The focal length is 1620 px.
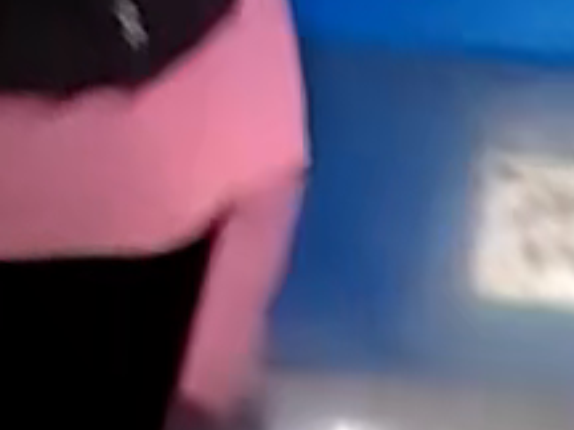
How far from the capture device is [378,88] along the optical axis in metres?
1.311

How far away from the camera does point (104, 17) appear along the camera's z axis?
32.89 inches

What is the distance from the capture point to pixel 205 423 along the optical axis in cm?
100.1

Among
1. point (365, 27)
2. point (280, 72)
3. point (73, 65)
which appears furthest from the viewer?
point (365, 27)

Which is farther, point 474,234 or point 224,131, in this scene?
point 474,234

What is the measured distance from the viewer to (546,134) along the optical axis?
1.287 metres

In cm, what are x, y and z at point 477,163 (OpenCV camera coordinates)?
(15.5, -4.2, 131.2)

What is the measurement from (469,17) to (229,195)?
38.7 cm

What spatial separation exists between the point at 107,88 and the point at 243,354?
11.65 inches

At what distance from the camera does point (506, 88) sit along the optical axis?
128.1cm

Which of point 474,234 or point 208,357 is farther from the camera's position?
point 474,234

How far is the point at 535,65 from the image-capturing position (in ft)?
4.097

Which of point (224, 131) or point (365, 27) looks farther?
point (365, 27)

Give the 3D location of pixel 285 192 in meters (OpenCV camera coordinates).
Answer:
(-0.001, -0.015, 1.046)

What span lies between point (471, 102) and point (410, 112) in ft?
0.167

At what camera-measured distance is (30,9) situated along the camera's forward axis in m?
0.832

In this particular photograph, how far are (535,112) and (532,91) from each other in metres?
0.019

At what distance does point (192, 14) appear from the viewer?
2.782ft

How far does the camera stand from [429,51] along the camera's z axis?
4.244 ft

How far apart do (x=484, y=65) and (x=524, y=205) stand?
0.142 m

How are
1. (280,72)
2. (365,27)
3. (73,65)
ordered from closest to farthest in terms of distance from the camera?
(73,65)
(280,72)
(365,27)

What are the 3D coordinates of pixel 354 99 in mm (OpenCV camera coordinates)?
(55, -94, 1320)

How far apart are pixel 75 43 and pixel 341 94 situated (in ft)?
1.628
